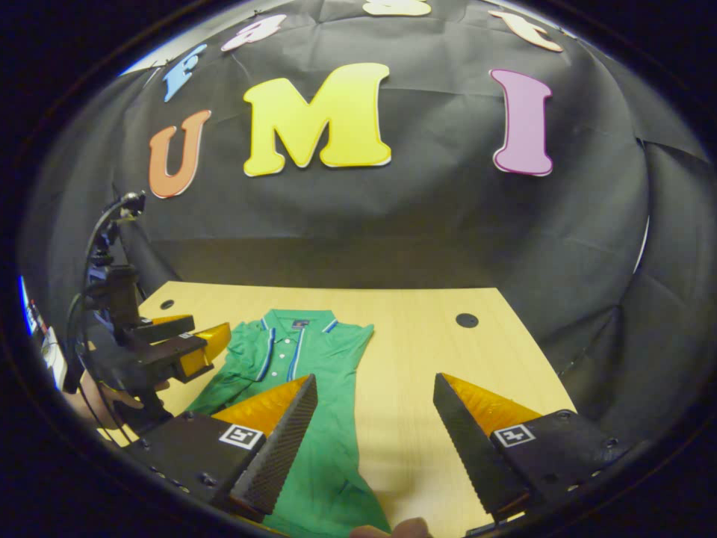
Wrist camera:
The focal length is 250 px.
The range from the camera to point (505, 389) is 11.7 in.
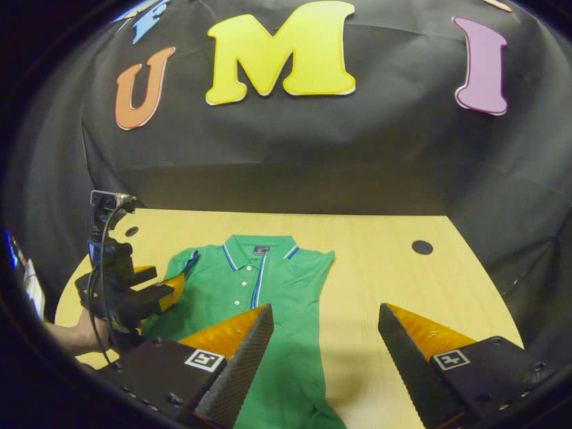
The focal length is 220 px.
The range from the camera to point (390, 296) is 13.0 in.
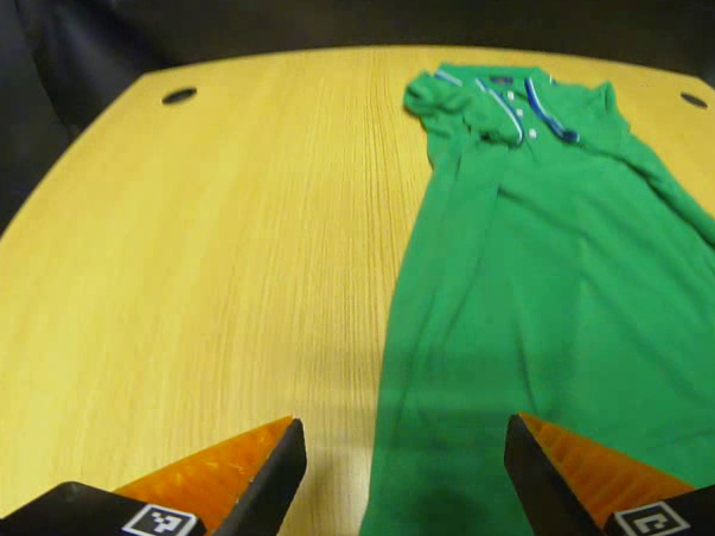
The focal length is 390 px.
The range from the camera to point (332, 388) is 7.8 in.
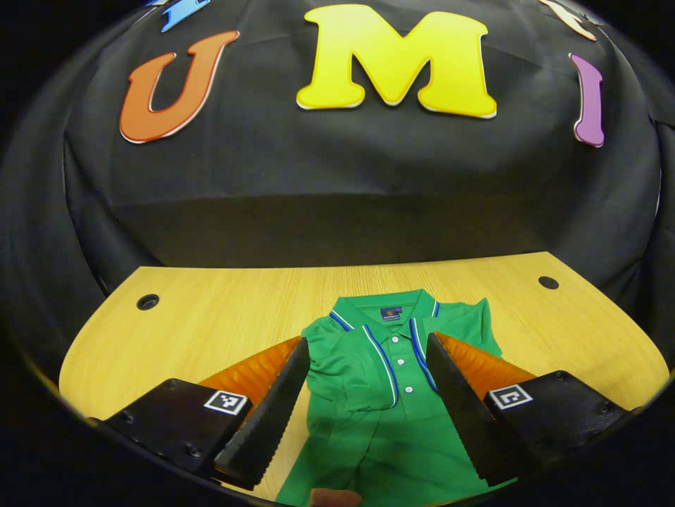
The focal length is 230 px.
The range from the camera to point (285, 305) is 14.5 in.
